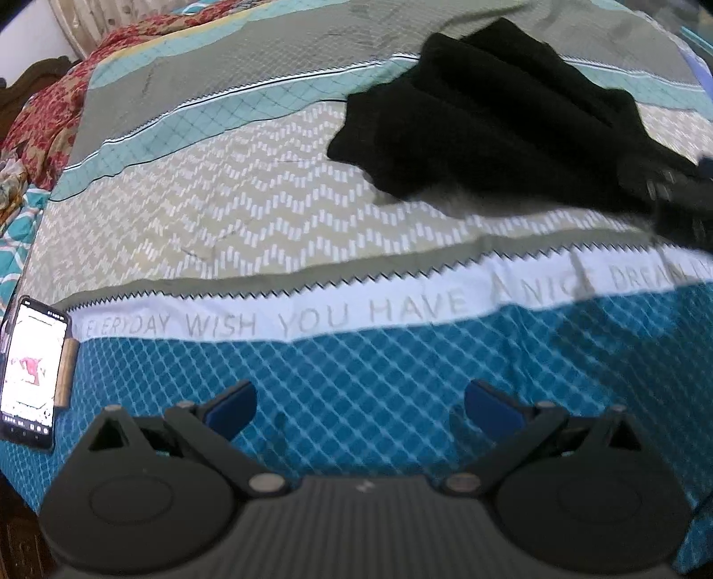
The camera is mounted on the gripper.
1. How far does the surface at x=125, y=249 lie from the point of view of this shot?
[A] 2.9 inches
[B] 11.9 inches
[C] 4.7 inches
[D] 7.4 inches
B
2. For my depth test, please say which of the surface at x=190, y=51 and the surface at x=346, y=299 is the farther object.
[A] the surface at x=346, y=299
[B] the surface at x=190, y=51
B
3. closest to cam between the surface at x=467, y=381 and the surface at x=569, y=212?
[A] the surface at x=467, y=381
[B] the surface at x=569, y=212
A
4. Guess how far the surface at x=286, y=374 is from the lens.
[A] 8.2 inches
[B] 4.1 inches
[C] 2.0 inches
A
